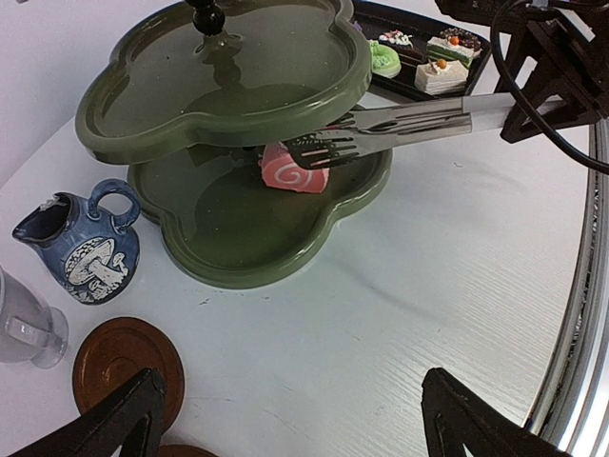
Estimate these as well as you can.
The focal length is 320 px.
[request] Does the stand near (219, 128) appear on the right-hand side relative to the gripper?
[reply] no
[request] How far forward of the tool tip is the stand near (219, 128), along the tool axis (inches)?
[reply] The stand near (219, 128) is 4.3 inches ahead.
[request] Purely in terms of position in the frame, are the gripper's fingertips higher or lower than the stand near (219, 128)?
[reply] The gripper's fingertips are lower in the frame.
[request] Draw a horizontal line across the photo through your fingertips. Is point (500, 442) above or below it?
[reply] In the photo, point (500, 442) is below the fingertips.
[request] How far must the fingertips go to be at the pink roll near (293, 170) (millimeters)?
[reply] That's about 208 millimeters.
